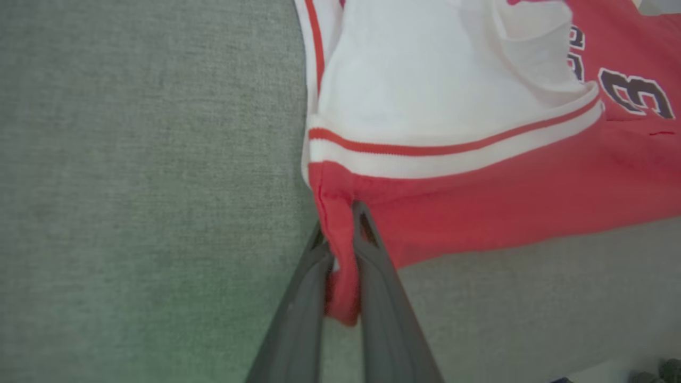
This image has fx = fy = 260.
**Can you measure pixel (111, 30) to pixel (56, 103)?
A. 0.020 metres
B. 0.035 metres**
B

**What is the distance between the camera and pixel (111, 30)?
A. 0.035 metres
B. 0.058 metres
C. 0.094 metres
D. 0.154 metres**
C

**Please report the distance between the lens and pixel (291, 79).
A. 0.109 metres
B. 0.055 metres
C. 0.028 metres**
A

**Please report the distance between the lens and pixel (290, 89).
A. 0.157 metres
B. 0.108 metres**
B

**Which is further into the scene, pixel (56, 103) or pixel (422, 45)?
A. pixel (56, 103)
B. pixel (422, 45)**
B

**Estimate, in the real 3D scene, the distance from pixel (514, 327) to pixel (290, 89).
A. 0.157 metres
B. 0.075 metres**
A

